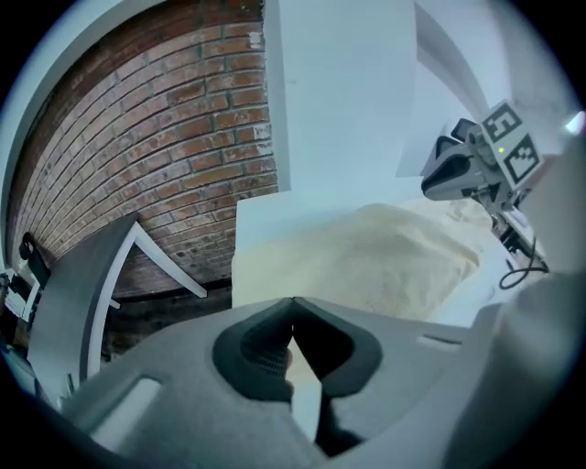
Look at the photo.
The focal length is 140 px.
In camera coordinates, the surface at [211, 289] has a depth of 36.7 inches.
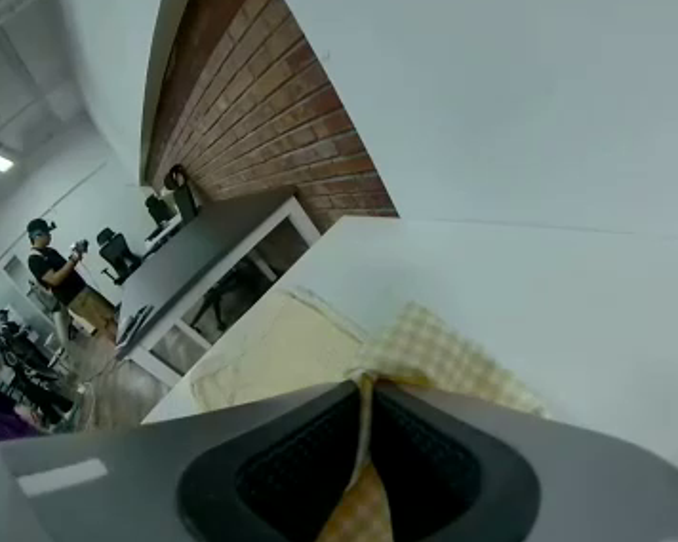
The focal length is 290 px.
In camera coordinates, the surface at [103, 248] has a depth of 141.1 inches.
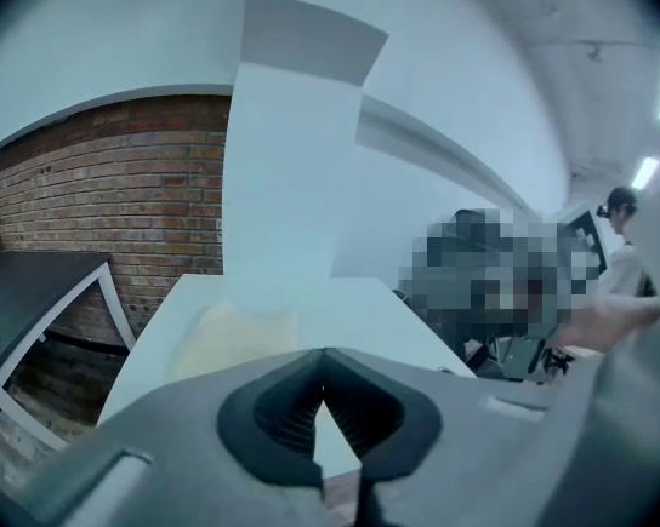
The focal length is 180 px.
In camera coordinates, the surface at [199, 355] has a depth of 12.2 inches.
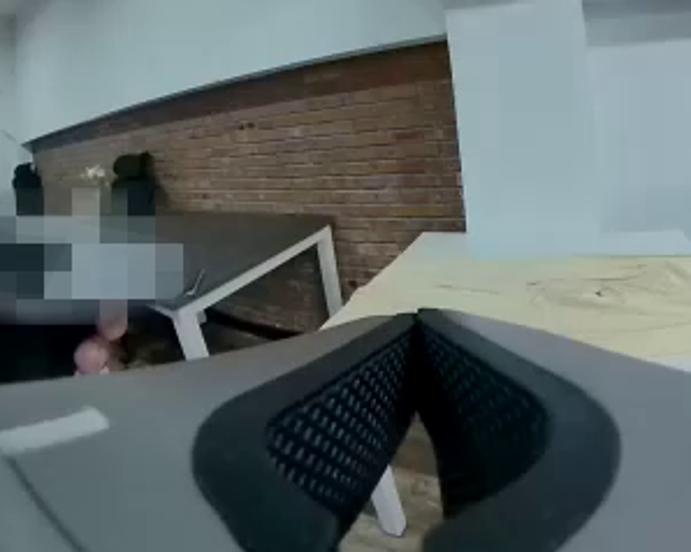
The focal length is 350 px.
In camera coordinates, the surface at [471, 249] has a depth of 38.1 inches.
